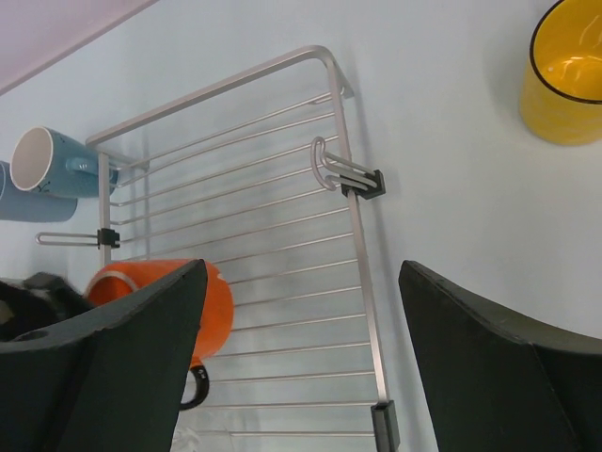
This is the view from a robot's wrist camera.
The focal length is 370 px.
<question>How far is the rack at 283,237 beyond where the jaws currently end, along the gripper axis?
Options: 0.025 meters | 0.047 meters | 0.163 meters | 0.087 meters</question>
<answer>0.163 meters</answer>
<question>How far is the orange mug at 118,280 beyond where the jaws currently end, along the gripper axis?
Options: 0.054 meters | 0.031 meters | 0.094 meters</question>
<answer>0.054 meters</answer>
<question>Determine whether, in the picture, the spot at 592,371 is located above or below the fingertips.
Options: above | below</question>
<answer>below</answer>
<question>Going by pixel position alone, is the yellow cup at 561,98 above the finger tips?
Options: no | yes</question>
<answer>yes</answer>
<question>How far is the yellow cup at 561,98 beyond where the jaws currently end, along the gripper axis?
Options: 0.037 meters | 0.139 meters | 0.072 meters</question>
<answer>0.139 meters</answer>
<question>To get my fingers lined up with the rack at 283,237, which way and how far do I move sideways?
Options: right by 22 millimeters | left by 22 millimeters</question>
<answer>left by 22 millimeters</answer>
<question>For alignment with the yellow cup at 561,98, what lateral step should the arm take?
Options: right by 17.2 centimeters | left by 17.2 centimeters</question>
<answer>right by 17.2 centimeters</answer>
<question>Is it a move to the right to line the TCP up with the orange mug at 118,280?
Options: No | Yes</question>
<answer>No</answer>
